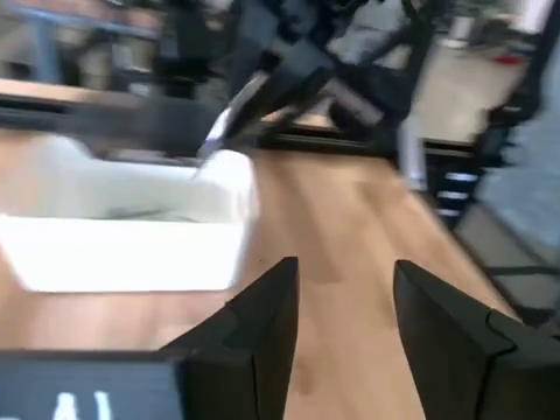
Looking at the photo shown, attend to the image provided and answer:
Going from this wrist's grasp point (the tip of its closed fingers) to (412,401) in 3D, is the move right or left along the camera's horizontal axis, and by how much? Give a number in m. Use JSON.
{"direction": "right", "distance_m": 0.085}

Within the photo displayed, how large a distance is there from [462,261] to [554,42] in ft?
1.31

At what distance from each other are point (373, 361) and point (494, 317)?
280 mm

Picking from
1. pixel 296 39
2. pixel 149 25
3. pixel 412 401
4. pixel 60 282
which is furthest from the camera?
pixel 149 25

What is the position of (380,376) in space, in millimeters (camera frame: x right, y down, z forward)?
(85, 140, 309)

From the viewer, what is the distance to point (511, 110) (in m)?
0.65

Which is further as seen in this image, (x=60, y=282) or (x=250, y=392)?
(x=60, y=282)

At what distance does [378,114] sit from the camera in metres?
0.26

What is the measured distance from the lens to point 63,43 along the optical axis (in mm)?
1484

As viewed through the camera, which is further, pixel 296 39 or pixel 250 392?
pixel 296 39

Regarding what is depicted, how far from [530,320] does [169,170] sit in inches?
16.69

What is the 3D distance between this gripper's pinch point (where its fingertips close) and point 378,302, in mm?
293

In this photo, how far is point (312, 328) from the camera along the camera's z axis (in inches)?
13.44

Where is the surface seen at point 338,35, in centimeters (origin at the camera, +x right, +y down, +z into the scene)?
(3.9, -11.4, 24.4)

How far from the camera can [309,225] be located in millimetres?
473

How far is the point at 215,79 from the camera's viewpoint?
0.57 meters

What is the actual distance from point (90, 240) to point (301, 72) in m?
0.20

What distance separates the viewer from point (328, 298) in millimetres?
374

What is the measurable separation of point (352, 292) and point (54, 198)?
1.023 ft

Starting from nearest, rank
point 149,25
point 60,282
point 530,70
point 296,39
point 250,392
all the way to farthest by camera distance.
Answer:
point 250,392 → point 296,39 → point 60,282 → point 530,70 → point 149,25

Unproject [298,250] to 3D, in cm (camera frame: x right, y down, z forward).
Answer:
(2.1, 4.6, 43.0)

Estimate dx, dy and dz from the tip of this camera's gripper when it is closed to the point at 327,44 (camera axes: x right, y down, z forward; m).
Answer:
(0.009, -0.126, 0.133)

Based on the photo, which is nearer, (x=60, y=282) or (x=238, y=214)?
(x=60, y=282)

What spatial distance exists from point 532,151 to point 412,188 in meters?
2.07

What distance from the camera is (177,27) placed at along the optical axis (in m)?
0.50

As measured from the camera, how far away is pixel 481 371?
59mm

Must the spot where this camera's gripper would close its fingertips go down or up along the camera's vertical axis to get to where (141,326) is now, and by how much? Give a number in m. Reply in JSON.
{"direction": "down", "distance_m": 0.075}
